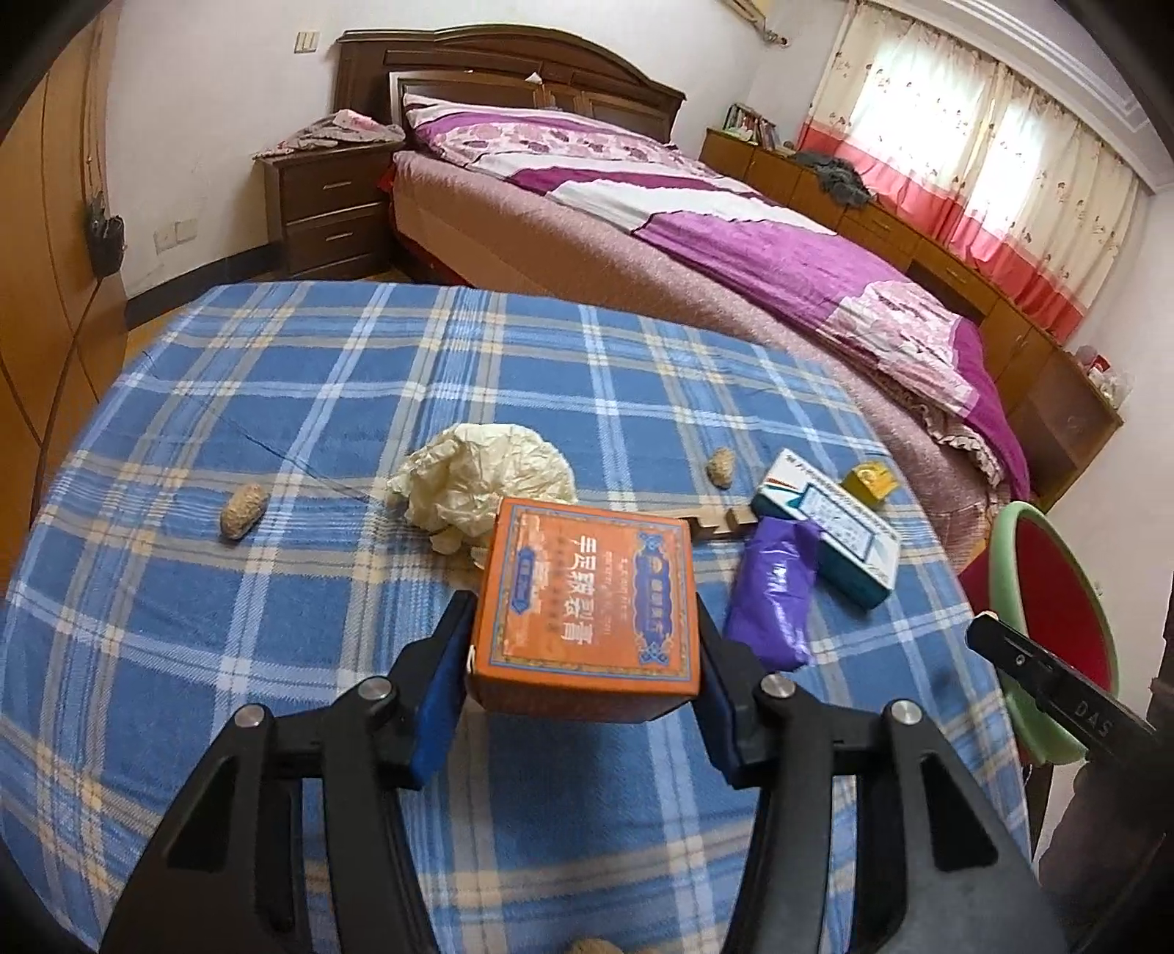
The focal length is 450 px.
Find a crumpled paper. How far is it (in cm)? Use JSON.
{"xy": [485, 478], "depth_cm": 14.8}
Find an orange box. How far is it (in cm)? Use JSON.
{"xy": [588, 610], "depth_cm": 9.3}
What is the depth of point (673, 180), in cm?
133.7
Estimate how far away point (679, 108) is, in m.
2.16
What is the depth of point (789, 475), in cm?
21.7
